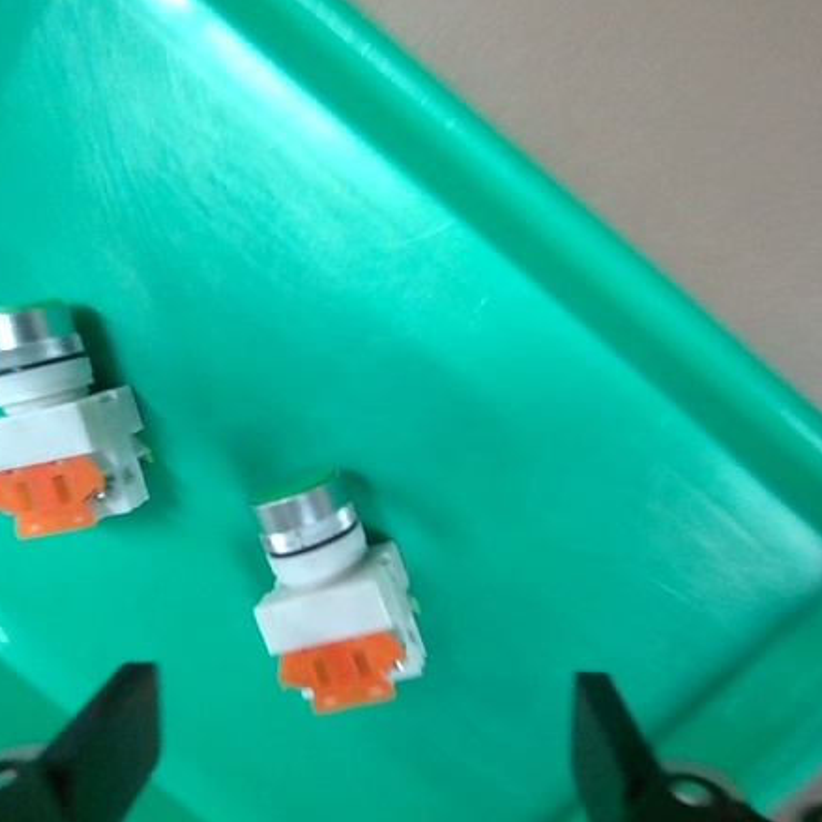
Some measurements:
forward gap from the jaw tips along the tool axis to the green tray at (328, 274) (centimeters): 4.6
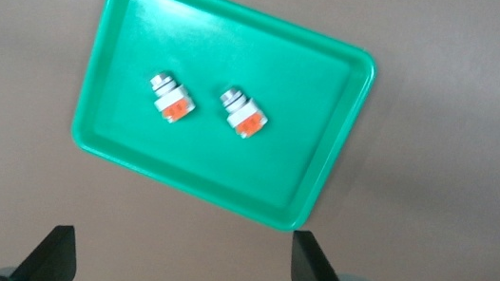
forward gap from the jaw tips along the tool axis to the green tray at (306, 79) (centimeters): 30.7
